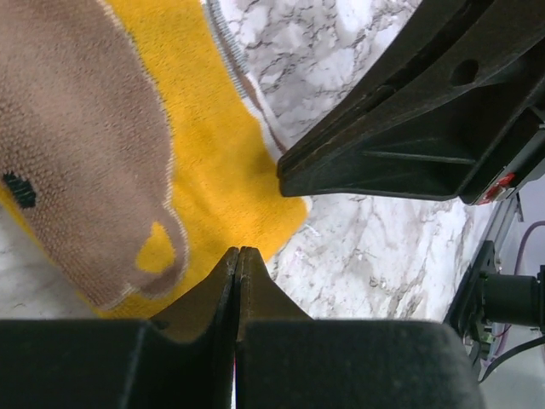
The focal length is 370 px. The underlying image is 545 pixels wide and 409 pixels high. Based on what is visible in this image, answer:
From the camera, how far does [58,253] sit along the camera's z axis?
11.8 centimetres

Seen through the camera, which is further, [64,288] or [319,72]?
[319,72]

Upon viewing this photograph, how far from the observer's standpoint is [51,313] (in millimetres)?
128

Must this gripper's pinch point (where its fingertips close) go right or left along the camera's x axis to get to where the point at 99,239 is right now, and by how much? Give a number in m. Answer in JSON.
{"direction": "left", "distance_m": 0.048}

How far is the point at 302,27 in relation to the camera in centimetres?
25.6

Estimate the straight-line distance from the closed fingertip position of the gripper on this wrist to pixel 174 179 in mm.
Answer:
42

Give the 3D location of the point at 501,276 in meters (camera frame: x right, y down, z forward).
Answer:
(0.292, 0.092, 0.478)

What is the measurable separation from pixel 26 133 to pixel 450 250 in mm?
448

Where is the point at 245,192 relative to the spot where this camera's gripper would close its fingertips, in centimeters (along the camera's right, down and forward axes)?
(0.0, -2.6, 3.2)

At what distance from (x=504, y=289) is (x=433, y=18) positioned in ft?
1.426

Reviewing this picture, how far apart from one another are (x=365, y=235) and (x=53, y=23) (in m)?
0.246

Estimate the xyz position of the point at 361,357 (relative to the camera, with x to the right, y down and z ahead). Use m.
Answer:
(0.008, 0.013, 0.032)

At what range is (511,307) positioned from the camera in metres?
0.453

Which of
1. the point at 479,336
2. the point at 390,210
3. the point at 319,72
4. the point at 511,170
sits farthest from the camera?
the point at 479,336

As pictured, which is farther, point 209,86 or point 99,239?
point 209,86

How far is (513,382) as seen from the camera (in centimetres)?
61.7

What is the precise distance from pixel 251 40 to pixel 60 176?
145mm

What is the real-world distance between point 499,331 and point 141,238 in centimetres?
59.7

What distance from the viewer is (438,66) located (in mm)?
129

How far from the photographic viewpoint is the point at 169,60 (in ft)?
0.506

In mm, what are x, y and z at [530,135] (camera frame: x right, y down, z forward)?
(92, -25, 135)

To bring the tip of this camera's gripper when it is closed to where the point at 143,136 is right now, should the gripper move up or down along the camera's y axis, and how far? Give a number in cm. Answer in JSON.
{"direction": "up", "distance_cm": 4.7}

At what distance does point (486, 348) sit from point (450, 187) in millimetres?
422

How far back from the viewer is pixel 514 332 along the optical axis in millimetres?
597

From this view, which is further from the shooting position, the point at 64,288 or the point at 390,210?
the point at 390,210

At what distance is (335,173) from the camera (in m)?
0.160

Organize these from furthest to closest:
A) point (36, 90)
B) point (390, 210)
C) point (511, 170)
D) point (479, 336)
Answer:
point (479, 336) > point (390, 210) > point (511, 170) > point (36, 90)
